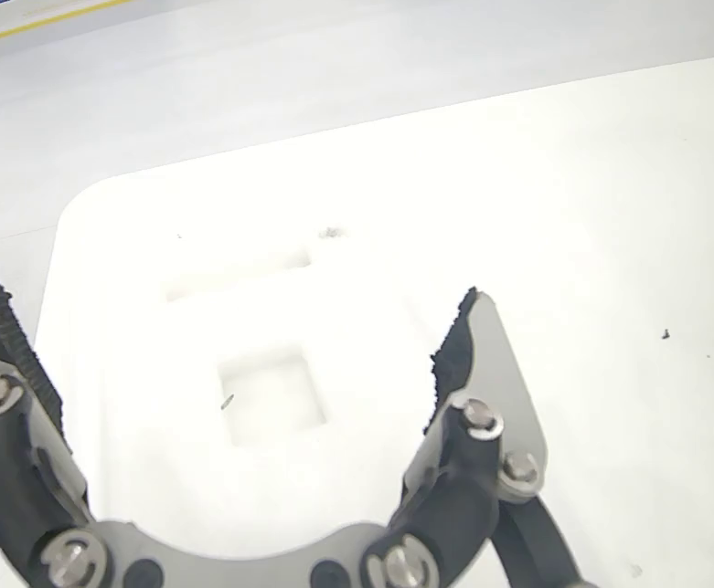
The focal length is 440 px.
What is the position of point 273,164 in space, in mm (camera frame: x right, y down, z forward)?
(-70, -111, 369)

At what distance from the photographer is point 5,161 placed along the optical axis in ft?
4.355

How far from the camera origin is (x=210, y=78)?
1.597 meters

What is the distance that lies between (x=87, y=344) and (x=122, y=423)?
0.162 ft

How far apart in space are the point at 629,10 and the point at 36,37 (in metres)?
2.710

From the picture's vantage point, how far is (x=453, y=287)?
0.304 meters

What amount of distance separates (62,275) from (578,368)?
13.61 inches

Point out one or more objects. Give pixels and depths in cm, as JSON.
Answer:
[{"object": "white foam tray", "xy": [140, 369], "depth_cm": 20.9}]

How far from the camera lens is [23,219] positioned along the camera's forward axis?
1.160 m

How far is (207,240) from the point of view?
26.7cm

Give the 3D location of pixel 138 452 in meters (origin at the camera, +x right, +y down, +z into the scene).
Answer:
(-0.098, 0.074, 0.185)

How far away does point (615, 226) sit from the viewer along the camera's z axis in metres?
0.340

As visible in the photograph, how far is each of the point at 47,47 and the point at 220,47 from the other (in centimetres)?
99.0

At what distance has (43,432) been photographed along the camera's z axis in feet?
0.237

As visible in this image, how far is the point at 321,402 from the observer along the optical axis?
21.5 centimetres

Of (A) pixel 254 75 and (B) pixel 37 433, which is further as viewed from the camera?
(A) pixel 254 75

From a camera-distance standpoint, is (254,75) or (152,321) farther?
(254,75)

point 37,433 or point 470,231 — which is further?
point 470,231
